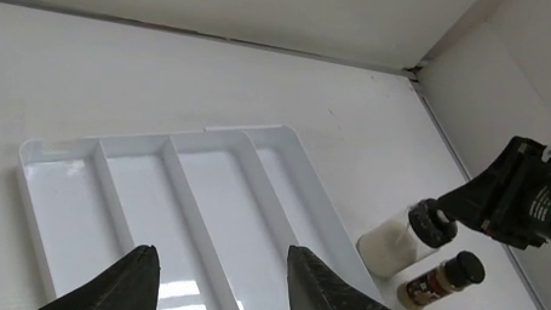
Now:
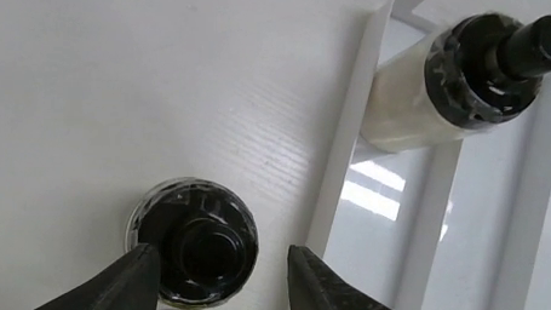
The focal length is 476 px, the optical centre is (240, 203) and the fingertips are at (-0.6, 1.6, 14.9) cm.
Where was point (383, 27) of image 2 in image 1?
[24, 174]
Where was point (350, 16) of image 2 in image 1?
out of view
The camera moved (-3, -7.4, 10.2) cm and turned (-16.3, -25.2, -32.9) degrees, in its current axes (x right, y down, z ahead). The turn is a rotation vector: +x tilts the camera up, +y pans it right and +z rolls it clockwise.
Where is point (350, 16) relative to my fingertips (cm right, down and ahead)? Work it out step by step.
Match in image 1: out of view, so can't triangulate
Depth by eye ~ 34.4 cm
Right of the camera = (x - centre x) * depth / focal length = (350 - 240) * 34.4 / 476 = 7.9 cm
Down from the camera = (y - centre y) * depth / focal length = (16 - 203) * 34.4 / 476 = -13.5 cm
From the fingertips = (right, down, depth) - fingertips = (7.9, -13.5, 34.4) - (-0.6, 1.6, 14.9) = (8.5, -15.1, 19.5) cm
Would the fingertips close on that exact spot? no
